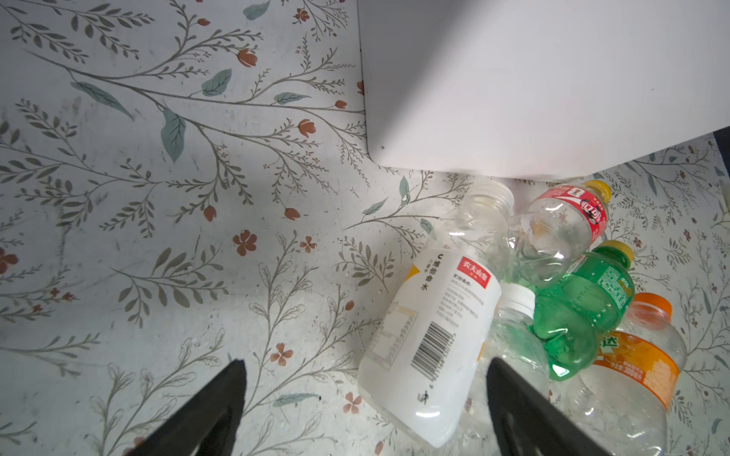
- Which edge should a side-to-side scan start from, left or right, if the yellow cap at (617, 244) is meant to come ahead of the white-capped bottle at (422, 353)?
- right
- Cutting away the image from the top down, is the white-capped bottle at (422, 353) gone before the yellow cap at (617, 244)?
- no
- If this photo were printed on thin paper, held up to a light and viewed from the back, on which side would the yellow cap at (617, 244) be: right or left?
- left
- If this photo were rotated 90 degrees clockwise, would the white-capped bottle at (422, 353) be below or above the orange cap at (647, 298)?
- above
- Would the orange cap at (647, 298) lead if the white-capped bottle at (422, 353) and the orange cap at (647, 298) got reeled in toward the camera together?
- no
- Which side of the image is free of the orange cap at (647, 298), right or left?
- left
